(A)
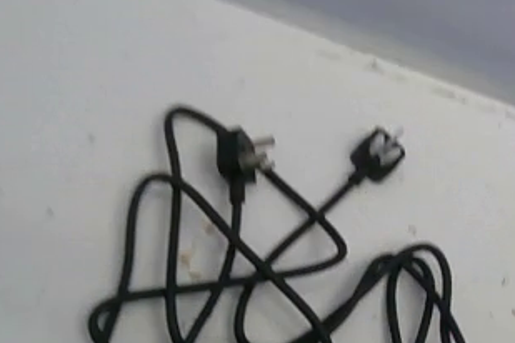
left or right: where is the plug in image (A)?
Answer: right
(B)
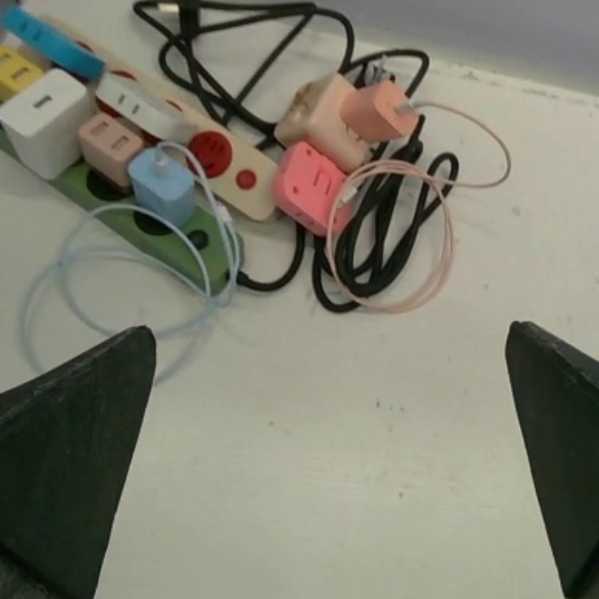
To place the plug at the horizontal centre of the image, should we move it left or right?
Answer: right
